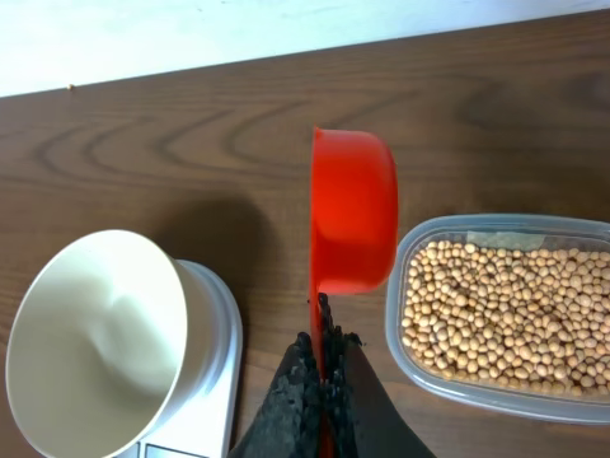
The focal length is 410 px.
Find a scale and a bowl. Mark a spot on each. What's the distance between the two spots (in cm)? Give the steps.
Scale: pixel (193, 434), depth ≈ 34.1 cm
Bowl: pixel (496, 230), depth ≈ 27.5 cm
Difference in the image plane ≈ 27.9 cm
Depth difference = 34.1 − 27.5 = 6.6 cm
Total distance = √(difference in the image plane² + depth difference²) = √(27.9² + 6.6²) = 28.7 cm
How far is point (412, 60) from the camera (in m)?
0.409
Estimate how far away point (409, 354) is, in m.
0.267
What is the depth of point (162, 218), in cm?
44.5
